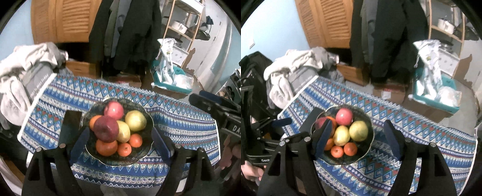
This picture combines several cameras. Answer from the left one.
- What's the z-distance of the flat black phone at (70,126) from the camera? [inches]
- 11.5 inches
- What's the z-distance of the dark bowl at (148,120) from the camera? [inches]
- 12.2 inches
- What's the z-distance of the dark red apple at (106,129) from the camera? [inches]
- 8.4 inches
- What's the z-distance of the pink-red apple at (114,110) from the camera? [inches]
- 11.7 inches
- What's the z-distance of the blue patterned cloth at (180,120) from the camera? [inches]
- 15.1 inches
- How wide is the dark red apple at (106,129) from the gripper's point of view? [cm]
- 6.5 centimetres
